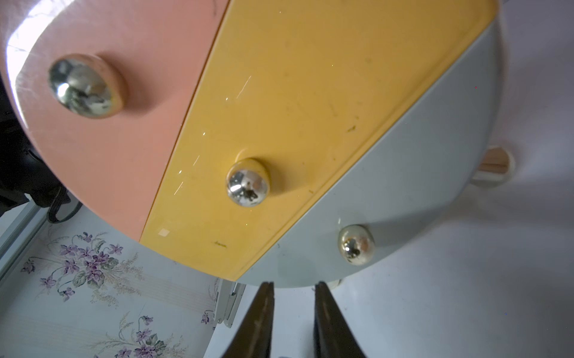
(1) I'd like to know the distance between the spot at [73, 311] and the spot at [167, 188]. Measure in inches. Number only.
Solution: 20.2
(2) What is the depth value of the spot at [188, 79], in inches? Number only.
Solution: 2.7
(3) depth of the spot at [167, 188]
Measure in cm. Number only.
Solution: 10.0
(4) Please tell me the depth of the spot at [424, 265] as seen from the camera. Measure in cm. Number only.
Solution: 14.5
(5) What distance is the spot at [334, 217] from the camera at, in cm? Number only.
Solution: 9.4
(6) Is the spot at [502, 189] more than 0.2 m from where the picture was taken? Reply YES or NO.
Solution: NO
